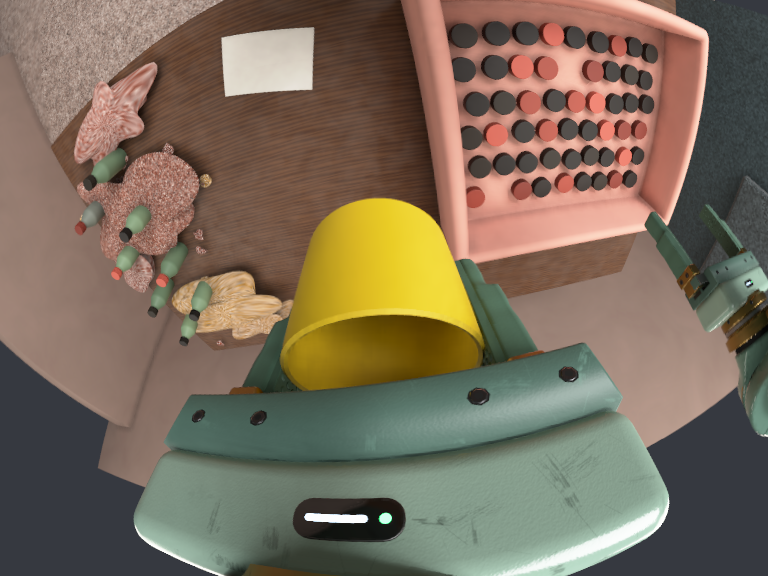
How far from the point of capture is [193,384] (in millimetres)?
1407

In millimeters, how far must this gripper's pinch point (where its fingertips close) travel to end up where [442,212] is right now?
492

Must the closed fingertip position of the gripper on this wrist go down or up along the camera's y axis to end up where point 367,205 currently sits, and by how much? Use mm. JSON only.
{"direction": "up", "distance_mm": 33}

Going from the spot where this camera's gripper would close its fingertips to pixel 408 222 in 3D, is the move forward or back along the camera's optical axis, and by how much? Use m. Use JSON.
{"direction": "back", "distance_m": 0.048}

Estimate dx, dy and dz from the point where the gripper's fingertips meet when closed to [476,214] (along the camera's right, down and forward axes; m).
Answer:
(0.206, -0.166, 0.481)

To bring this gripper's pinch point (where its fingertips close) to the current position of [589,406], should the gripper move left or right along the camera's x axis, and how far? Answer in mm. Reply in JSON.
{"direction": "right", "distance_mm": 38}

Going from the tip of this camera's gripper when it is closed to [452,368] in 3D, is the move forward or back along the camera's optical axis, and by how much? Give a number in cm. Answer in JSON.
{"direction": "back", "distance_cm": 3.7}

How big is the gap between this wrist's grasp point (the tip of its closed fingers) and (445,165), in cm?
35.3

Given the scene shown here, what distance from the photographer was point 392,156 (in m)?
0.556

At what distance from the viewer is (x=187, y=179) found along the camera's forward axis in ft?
1.650

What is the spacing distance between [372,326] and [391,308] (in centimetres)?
7.7

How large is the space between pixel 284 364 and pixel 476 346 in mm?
63

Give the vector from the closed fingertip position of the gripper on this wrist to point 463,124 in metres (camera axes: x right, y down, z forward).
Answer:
(0.146, -0.304, 0.329)

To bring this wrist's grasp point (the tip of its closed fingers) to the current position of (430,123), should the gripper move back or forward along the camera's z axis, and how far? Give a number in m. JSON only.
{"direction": "forward", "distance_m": 0.304}

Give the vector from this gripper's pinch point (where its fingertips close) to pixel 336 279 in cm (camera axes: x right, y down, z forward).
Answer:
(-1.5, -0.4, -6.8)

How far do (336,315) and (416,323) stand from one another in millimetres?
75

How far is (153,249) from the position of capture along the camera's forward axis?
0.621m

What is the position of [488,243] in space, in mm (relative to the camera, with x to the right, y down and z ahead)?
(214, -91, 579)

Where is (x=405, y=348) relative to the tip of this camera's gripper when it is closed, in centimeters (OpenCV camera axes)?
(0.9, 2.7, -1.5)

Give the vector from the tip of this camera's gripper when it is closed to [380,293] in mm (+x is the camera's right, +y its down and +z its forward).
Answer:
(-3, 0, -76)
